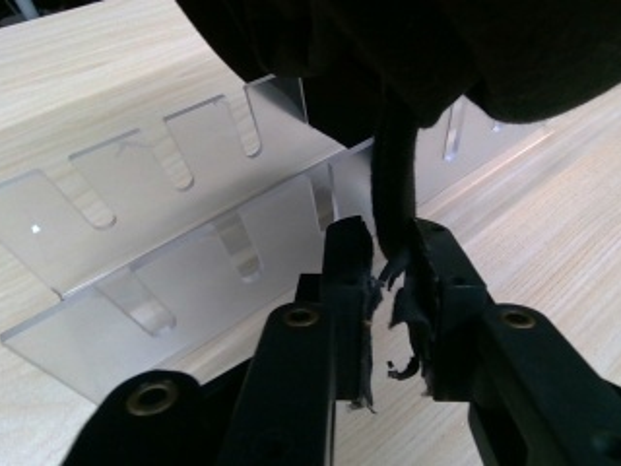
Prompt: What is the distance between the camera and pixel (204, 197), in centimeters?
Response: 21.8 centimeters

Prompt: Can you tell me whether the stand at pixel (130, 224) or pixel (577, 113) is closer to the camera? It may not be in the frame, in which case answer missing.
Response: the stand at pixel (130, 224)

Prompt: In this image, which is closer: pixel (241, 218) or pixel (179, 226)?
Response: pixel (241, 218)

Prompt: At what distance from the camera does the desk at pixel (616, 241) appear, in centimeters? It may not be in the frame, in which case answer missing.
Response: 21.3 centimeters

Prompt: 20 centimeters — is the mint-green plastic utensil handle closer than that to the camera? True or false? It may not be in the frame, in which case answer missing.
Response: missing

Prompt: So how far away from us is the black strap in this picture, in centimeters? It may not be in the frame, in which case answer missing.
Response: 9.3 centimeters

